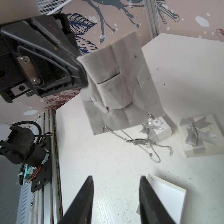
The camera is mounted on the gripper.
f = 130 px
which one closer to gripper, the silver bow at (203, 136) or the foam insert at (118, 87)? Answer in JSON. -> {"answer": "foam insert"}
